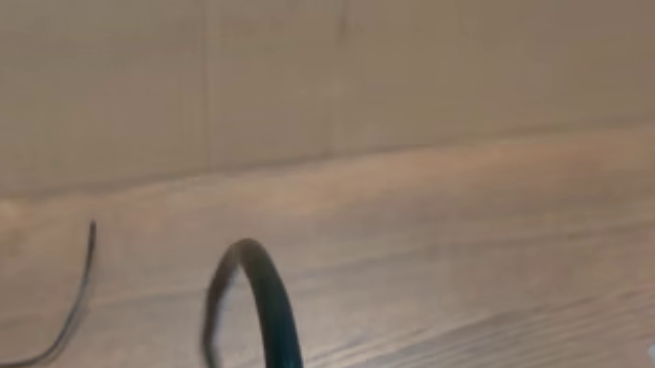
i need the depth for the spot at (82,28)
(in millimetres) About 650 millimetres.
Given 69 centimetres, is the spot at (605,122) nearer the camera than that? no
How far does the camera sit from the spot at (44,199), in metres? About 0.77 metres from the camera.
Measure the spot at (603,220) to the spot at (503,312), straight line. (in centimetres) Roughly 20 centimetres in a straight line.
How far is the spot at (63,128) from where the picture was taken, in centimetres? Close to 72 centimetres.
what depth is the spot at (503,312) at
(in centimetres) Roughly 73 centimetres.
